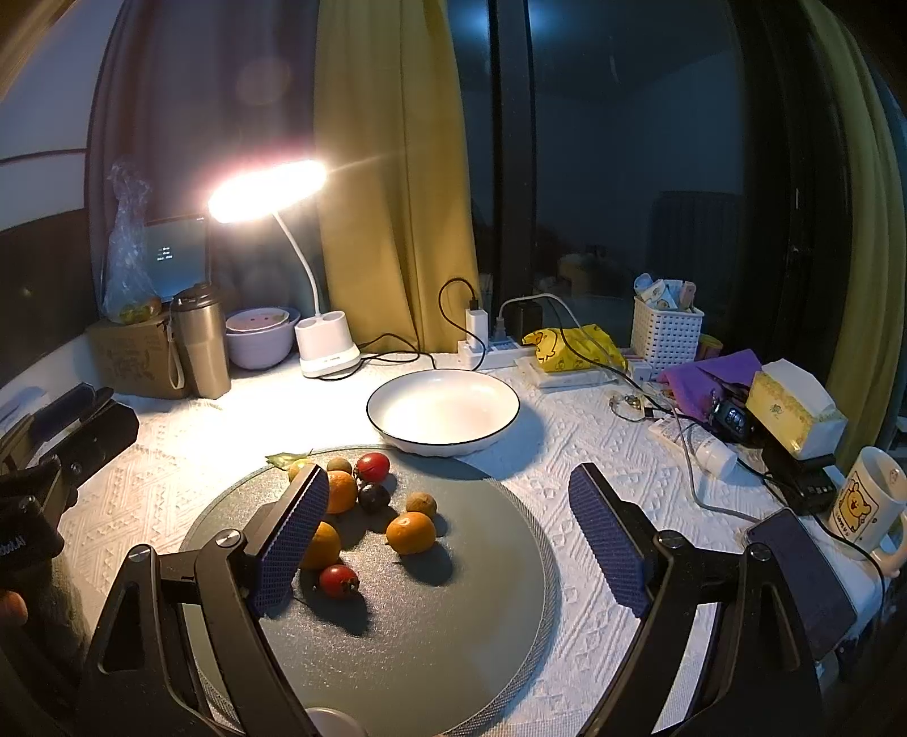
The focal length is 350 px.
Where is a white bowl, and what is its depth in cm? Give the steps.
Position in the image: (444, 411)
Edge pixels: (367, 412), (517, 412)
Span in pixels = 517 - 367 = 150 px
Actual span ≈ 17.2 cm
Distance = focal length × actual span / span in pixels = 350 × 17.2 / 150 = 40.1 cm
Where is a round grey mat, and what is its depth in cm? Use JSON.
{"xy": [454, 594], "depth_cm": 20.7}
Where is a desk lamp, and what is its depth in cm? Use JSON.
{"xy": [267, 190], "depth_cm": 35.5}
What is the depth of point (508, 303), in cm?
54.5
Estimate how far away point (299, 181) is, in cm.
36.6
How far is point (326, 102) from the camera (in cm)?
38.8
